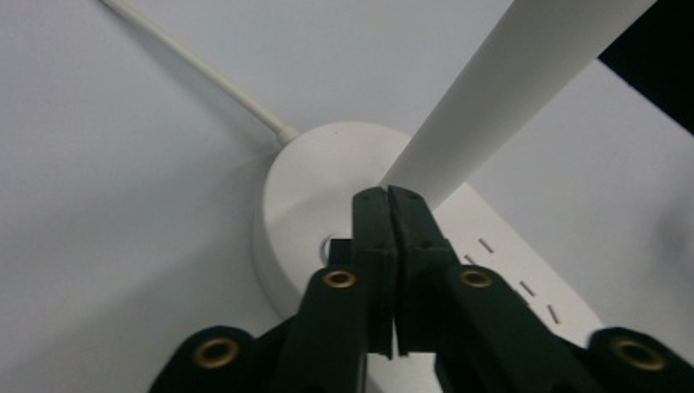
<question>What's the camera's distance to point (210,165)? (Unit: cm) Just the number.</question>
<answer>17.2</answer>
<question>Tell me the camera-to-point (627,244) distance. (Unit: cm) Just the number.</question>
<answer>24.8</answer>
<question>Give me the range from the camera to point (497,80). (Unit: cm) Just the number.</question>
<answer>8.9</answer>
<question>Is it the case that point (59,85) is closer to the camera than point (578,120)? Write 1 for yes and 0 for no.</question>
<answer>1</answer>
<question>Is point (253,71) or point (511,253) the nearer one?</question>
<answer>point (511,253)</answer>
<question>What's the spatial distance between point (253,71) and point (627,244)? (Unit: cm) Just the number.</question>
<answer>26.4</answer>
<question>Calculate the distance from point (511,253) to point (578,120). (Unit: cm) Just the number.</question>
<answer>21.2</answer>
